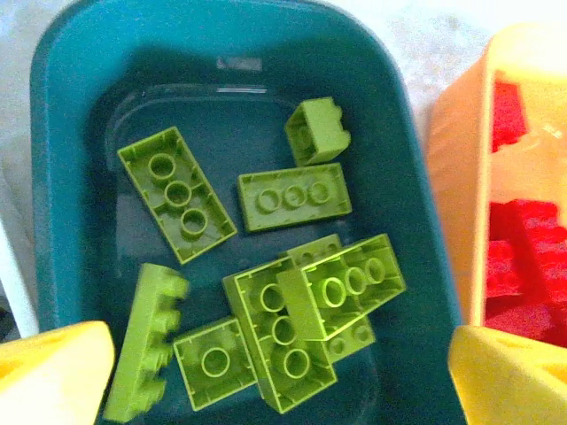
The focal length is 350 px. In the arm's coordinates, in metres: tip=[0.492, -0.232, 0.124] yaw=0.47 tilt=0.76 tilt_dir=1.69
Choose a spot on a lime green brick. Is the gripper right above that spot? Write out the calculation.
Lime green brick: at (211, 353)
Going straight down, the gripper lands at: (231, 326)
Offset right in the picture ≈ -0.008 m
Offset up in the picture ≈ -0.012 m
Picture right, in the arm's axes = (cos(yaw), sin(yaw)) = (cos(0.47), sin(0.47)) = (0.892, 0.453)
Picture up, in the arm's axes = (-sin(yaw), cos(yaw)) = (-0.453, 0.892)
Move = offset right * picture right + offset up * picture up = -0.008 * (0.892, 0.453) + (-0.012) * (-0.453, 0.892) = (-0.002, -0.014) m
New position = tip + move = (0.492, -0.232) + (-0.002, -0.014) = (0.490, -0.246) m
Distance to move = sqrt((-0.002)^2 + (-0.014)^2) = 0.014 m
Lined up (within 0.02 m)? 0.014 < 0.02, so yes
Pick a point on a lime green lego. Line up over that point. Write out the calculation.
Lime green lego: at (190, 214)
Going straight down, the gripper lands at: (231, 326)
Offset right in the picture ≈ -0.022 m
Offset up in the picture ≈ 0.054 m
Picture right, in the arm's axes = (cos(yaw), sin(yaw)) = (cos(0.47), sin(0.47)) = (0.892, 0.453)
Picture up, in the arm's axes = (-sin(yaw), cos(yaw)) = (-0.453, 0.892)
Move = offset right * picture right + offset up * picture up = -0.022 * (0.892, 0.453) + 0.054 * (-0.453, 0.892) = (-0.044, 0.038) m
New position = tip + move = (0.492, -0.232) + (-0.044, 0.038) = (0.448, -0.194) m
Distance to move = sqrt((-0.044)^2 + 0.038^2) = 0.058 m
Lined up before moving (within 0.02 m)? 0.058 >= 0.02, so no
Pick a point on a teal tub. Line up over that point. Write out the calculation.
Teal tub: at (125, 70)
Going straight down, the gripper lands at: (231, 326)
Offset right in the picture ≈ -0.059 m
Offset up in the picture ≈ 0.124 m
Picture right, in the arm's axes = (cos(yaw), sin(yaw)) = (cos(0.47), sin(0.47)) = (0.892, 0.453)
Picture up, in the arm's axes = (-sin(yaw), cos(yaw)) = (-0.453, 0.892)
Move = offset right * picture right + offset up * picture up = -0.059 * (0.892, 0.453) + 0.124 * (-0.453, 0.892) = (-0.109, 0.084) m
New position = tip + move = (0.492, -0.232) + (-0.109, 0.084) = (0.383, -0.148) m
Distance to move = sqrt((-0.109)^2 + 0.084^2) = 0.138 m
Lined up before moving (within 0.02 m)? 0.138 >= 0.02, so no
